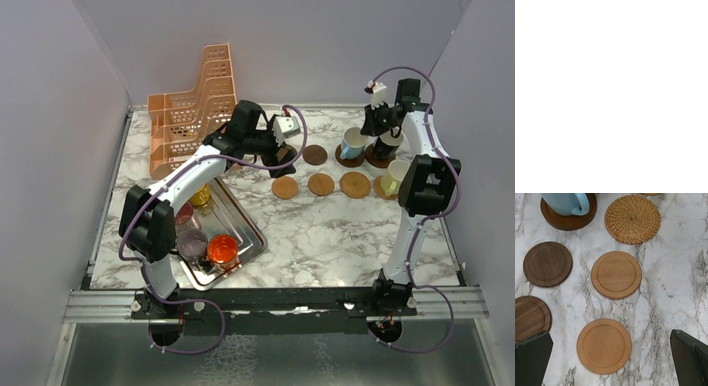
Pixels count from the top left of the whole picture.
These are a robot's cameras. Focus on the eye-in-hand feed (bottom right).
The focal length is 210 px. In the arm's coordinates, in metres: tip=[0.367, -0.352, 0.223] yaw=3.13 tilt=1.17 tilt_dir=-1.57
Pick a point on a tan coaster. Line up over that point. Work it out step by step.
Tan coaster: at (604, 345)
Where the gripper would land: (618, 355)
Error right in the image ≈ -0.023 m
Error up in the image ≈ 0.017 m
Image right, in the arm's axes = (cos(yaw), sin(yaw)) = (cos(3.13), sin(3.13)) = (-1.000, 0.012)
Image up, in the arm's axes = (-sin(yaw), cos(yaw)) = (-0.012, -1.000)
Move = error right × image right + error up × image up = -0.023 × (-1.000, 0.012) + 0.017 × (-0.012, -1.000) = (0.023, -0.017) m
Goal = tip + move = (0.367, -0.352) + (0.023, -0.017) = (0.390, -0.369) m
Length of the move = √(0.023² + (-0.017)²) = 0.029 m
Lined up already (within 0.02 m)? 0.029 ≥ 0.02, so no
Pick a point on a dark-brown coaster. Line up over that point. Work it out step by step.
Dark-brown coaster: at (548, 264)
Where the gripper would land: (618, 355)
Error right in the image ≈ -0.126 m
Error up in the image ≈ 0.161 m
Image right, in the arm's axes = (cos(yaw), sin(yaw)) = (cos(3.13), sin(3.13)) = (-1.000, 0.012)
Image up, in the arm's axes = (-sin(yaw), cos(yaw)) = (-0.012, -1.000)
Move = error right × image right + error up × image up = -0.126 × (-1.000, 0.012) + 0.161 × (-0.012, -1.000) = (0.124, -0.163) m
Goal = tip + move = (0.367, -0.352) + (0.124, -0.163) = (0.491, -0.515) m
Length of the move = √(0.124² + (-0.163)²) = 0.205 m
Lined up already (within 0.02 m)? 0.205 ≥ 0.02, so no
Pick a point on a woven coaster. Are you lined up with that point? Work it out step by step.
Woven coaster: at (633, 219)
Where the gripper would land: (618, 355)
Error right in the image ≈ 0.029 m
Error up in the image ≈ 0.254 m
Image right, in the arm's axes = (cos(yaw), sin(yaw)) = (cos(3.13), sin(3.13)) = (-1.000, 0.012)
Image up, in the arm's axes = (-sin(yaw), cos(yaw)) = (-0.012, -1.000)
Move = error right × image right + error up × image up = 0.029 × (-1.000, 0.012) + 0.254 × (-0.012, -1.000) = (-0.032, -0.254) m
Goal = tip + move = (0.367, -0.352) + (-0.032, -0.254) = (0.335, -0.606) m
Length of the move = √((-0.032)² + (-0.254)²) = 0.256 m
Lined up (within 0.02 m)? 0.256 ≥ 0.02, so no
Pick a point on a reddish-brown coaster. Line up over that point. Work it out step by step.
Reddish-brown coaster: at (524, 319)
Where the gripper would land: (618, 355)
Error right in the image ≈ -0.159 m
Error up in the image ≈ 0.061 m
Image right, in the arm's axes = (cos(yaw), sin(yaw)) = (cos(3.13), sin(3.13)) = (-1.000, 0.012)
Image up, in the arm's axes = (-sin(yaw), cos(yaw)) = (-0.012, -1.000)
Move = error right × image right + error up × image up = -0.159 × (-1.000, 0.012) + 0.061 × (-0.012, -1.000) = (0.158, -0.063) m
Goal = tip + move = (0.367, -0.352) + (0.158, -0.063) = (0.525, -0.415) m
Length of the move = √(0.158² + (-0.063)²) = 0.170 m
Lined up already (within 0.02 m)? 0.170 ≥ 0.02, so no
